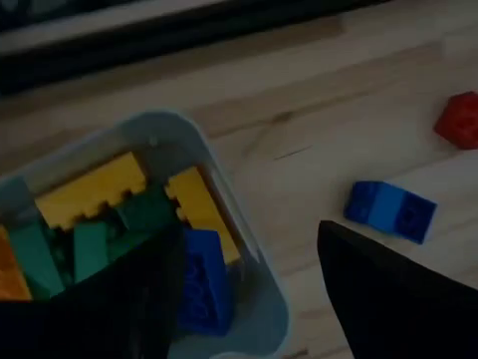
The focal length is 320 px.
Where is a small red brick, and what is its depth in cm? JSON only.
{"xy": [469, 120], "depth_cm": 23.6}
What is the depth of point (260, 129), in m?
0.24
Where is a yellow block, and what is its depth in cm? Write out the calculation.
Location: (76, 200)
Opposite edges: (44, 218), (140, 168)
Span in pixels = √((140 − 44)² + (218 − 168)²) = 108 px
True span ≈ 6.4 cm
Depth = focal length × true span ÷ span in pixels = 320 × 6.4 ÷ 108 = 19.0 cm
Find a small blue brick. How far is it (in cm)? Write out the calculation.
Location: (385, 207)
Opposite edges: (351, 195), (429, 224)
Span in pixels = √((429 − 351)² + (224 − 195)²) = 83 px
True span ≈ 5.8 cm
Depth = focal length × true span ÷ span in pixels = 320 × 5.8 ÷ 83 = 22.4 cm
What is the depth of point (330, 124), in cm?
24.5
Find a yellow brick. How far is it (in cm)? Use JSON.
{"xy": [186, 188], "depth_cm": 19.7}
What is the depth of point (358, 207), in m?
0.23
